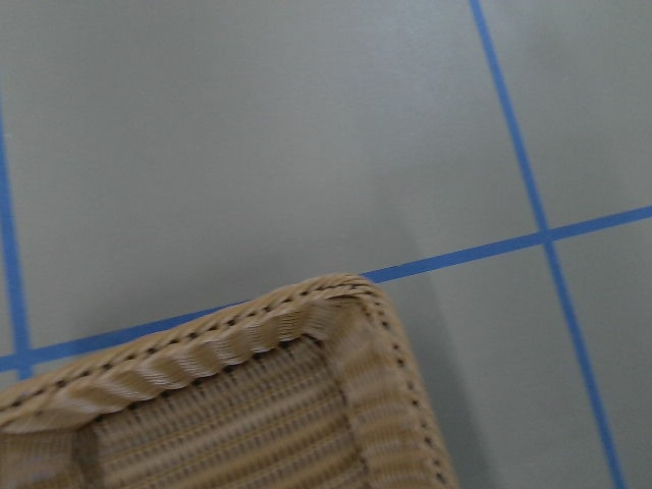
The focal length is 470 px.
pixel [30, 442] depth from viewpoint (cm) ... 28.1
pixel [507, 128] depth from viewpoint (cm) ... 42.5
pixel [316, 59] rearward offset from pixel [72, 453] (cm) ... 10.8
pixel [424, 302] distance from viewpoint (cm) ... 37.6
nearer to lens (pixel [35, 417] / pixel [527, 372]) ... pixel [35, 417]
